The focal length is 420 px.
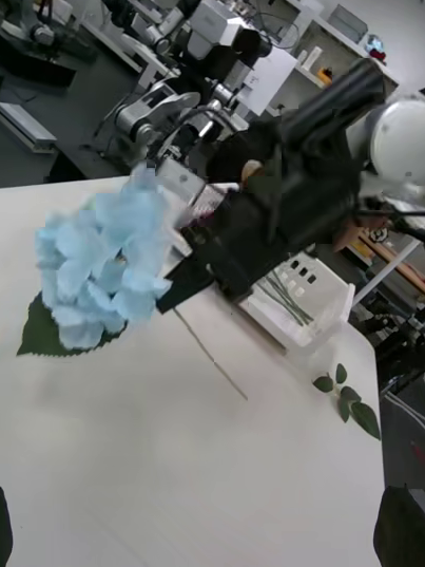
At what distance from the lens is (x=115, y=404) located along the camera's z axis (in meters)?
0.43

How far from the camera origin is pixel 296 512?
47.1 centimetres

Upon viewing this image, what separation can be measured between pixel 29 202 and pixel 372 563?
66.5cm

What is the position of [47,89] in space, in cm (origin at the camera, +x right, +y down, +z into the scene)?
(-137.2, -162.1, 341.5)

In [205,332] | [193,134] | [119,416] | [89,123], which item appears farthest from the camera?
[89,123]

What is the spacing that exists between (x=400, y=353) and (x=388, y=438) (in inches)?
71.51

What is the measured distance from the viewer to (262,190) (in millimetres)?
359

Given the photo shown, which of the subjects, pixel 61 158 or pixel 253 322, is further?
pixel 61 158

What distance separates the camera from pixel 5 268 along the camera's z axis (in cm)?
48.0

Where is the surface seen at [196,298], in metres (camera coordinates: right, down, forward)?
(-0.027, 0.026, 0.707)

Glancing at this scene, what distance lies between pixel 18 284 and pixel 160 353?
194 millimetres

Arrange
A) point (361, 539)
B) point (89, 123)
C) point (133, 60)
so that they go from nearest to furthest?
1. point (361, 539)
2. point (89, 123)
3. point (133, 60)

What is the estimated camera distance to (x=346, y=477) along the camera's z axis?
57.8cm

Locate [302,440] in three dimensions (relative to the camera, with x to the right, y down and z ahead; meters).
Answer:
(0.126, 0.222, 0.581)

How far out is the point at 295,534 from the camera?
0.44 metres

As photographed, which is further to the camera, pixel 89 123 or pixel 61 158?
pixel 89 123

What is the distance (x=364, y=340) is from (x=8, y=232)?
0.88m

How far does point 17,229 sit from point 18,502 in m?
0.36

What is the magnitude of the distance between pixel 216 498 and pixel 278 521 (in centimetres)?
8.4

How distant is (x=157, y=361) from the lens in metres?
0.52

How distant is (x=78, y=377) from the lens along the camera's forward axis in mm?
425

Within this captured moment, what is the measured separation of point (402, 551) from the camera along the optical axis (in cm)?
9.2

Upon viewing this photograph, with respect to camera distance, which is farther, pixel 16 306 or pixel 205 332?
pixel 205 332
